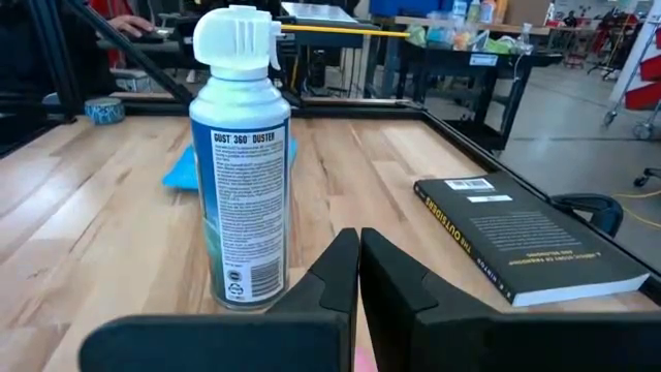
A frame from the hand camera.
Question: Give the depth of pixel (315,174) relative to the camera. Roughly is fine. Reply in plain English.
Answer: Pixel (315,174) appears at a camera distance of 49 centimeters.

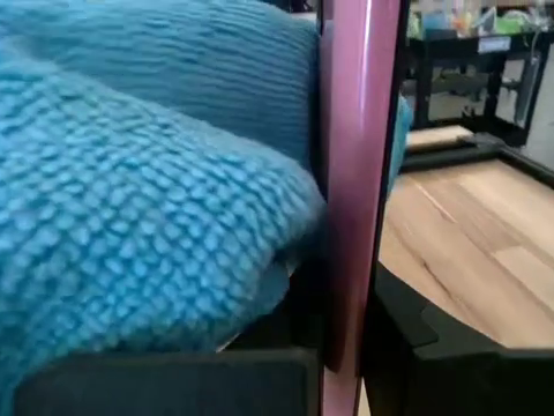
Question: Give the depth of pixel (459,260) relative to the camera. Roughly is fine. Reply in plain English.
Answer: Pixel (459,260) appears at a camera distance of 41 centimeters.

